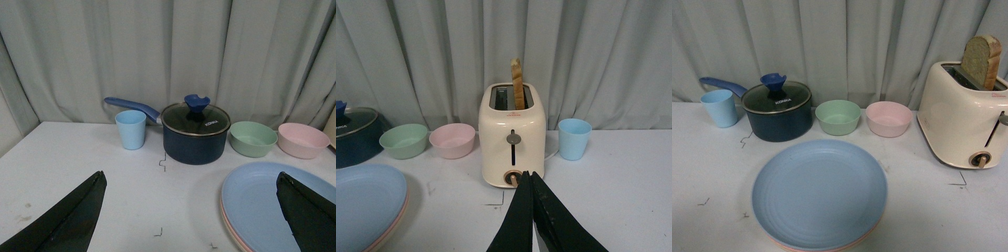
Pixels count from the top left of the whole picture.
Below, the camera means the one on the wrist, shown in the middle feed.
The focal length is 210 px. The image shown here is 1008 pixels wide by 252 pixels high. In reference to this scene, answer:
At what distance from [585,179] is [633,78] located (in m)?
0.28

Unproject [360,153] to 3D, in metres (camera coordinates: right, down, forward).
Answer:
(-0.357, 0.063, 0.515)

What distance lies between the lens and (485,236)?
34.3 cm

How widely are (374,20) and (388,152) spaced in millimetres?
303

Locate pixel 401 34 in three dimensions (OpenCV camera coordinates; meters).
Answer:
(-0.243, -0.223, 0.491)

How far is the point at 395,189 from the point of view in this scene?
417 mm

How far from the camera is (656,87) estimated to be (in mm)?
530

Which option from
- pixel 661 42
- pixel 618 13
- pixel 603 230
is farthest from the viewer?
pixel 661 42

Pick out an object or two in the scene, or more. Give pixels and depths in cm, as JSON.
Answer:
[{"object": "blue plate", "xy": [365, 201], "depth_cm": 40.7}]

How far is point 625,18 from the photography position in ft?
1.45

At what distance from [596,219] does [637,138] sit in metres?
0.33

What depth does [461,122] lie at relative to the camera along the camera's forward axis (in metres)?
0.61

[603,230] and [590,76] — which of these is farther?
[590,76]

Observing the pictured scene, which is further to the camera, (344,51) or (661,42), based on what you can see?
(344,51)

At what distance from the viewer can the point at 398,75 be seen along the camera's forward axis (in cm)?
52.5

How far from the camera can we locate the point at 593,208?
39.2cm

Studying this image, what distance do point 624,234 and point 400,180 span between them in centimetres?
42.3

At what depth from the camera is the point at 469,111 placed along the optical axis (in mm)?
580
